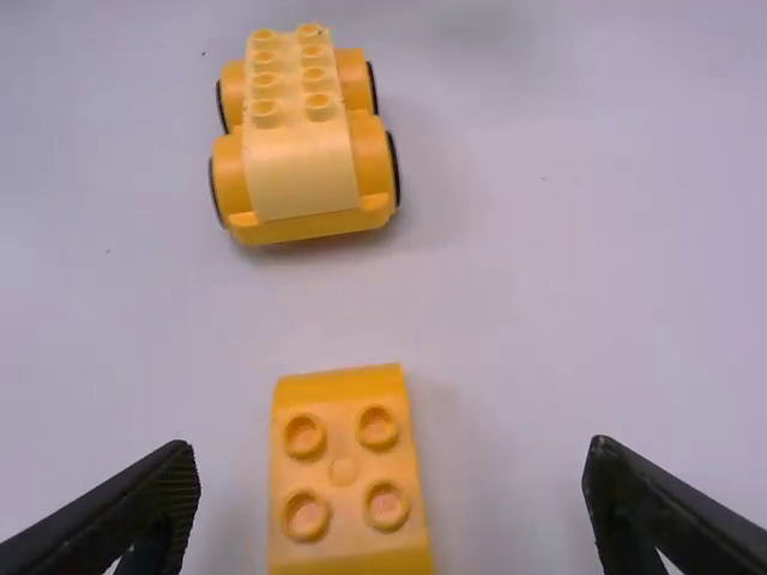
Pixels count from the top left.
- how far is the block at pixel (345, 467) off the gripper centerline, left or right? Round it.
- 1cm left.
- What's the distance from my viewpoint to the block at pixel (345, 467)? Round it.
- 10cm.
